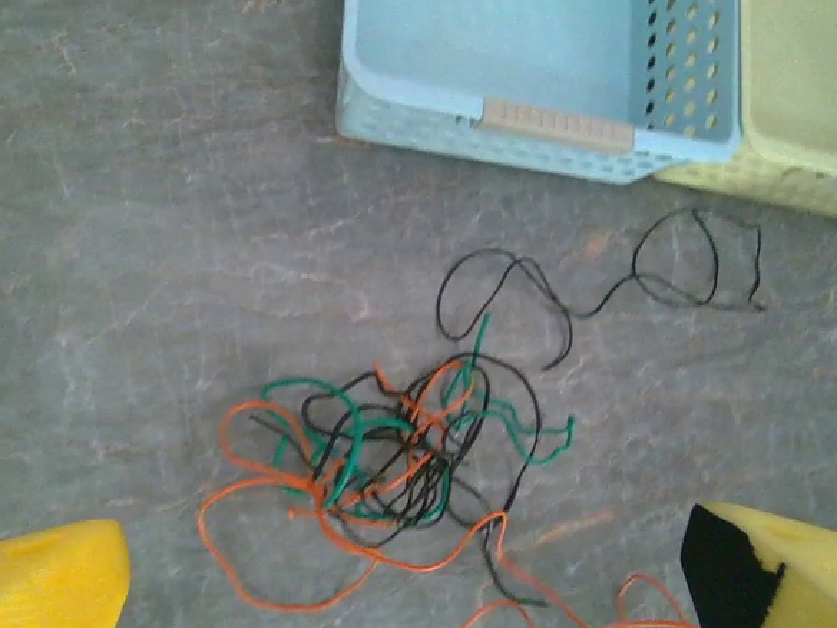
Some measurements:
Is the blue basket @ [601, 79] at a distance of less than 0.15 m from the tips of the gripper fingers?
[A] Yes
[B] No
[B]
